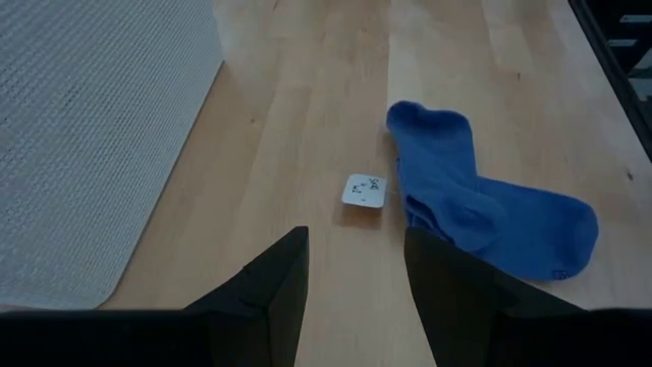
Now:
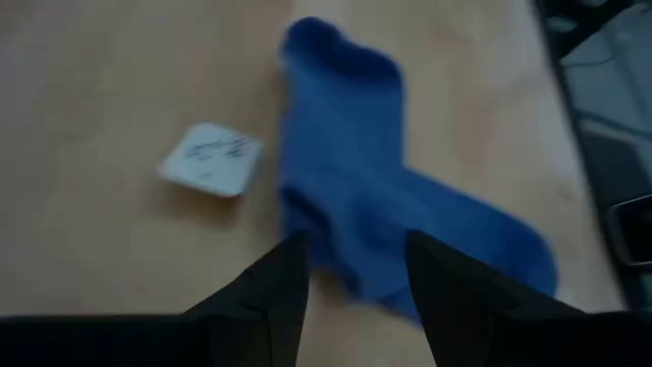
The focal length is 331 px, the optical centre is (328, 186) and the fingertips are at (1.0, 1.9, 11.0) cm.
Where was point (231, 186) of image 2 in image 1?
[377, 202]
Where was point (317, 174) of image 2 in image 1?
[422, 190]
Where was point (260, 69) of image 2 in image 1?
[376, 137]
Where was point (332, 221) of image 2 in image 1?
[434, 213]
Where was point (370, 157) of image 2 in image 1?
[454, 175]
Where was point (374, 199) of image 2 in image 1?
[460, 199]
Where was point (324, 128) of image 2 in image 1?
[422, 164]
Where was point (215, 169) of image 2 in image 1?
[367, 196]
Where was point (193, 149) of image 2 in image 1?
[353, 188]
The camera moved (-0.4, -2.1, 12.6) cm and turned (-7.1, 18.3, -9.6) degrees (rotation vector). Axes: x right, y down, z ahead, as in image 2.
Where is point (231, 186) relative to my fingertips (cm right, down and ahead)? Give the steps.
Same point in image 1: (377, 202)
Lens distortion: small
Corrected for the turn = (377, 202) rotated by (7.1, -18.3, 9.6) degrees = (271, 160)
Parallax in x = 271 - 231 = 40 px
Pixels from centre = 271 - 328 = -57 px
Depth = (focal length × move right - pixels from centre × move ahead) / parallax = (331 × (-0.4) - (-57) × 12.6) / 40 = (-132.4 - (-718.2)) / 40 = 585.8 / 40 = 14.6 cm
Right of the camera = (x - centre x) × depth / focal length = (231 - 328) × 14.6 / 331 = -4.3 cm
Down from the camera = (y - centre y) × depth / focal length = (186 - 186) × 14.6 / 331 = 0.0 cm
From the fingertips = (right, down, depth) - fingertips = (-4.3, 0.0, 14.6) - (1.0, 1.9, 11.0) = (-5.3, -1.9, 3.6) cm
If I closed now, would that point be between the fingertips? no
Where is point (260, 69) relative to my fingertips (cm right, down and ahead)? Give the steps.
Same point in image 1: (376, 137)
Lens distortion: small
Corrected for the turn = (376, 137) rotated by (7.1, -18.3, 9.6) degrees = (281, 94)
Parallax in y = 94 - 69 = 25 px
Pixels from centre = 94 - 186 = -92 px
Depth = (focal length × move down - pixels from centre × move ahead) / parallax = (331 × (-2.1) - (-92) × 12.6) / 25 = (-695.1 - (-1159.2)) / 25 = 464.1 / 25 = 18.6 cm
Right of the camera = (x - centre x) × depth / focal length = (260 - 328) × 18.6 / 331 = -3.8 cm
Down from the camera = (y - centre y) × depth / focal length = (69 - 186) × 18.6 / 331 = -6.6 cm
From the fingertips = (right, down, depth) - fingertips = (-3.8, -6.6, 18.6) - (1.0, 1.9, 11.0) = (-4.8, -8.5, 7.6) cm
If I closed now, would that point be between the fingertips? no
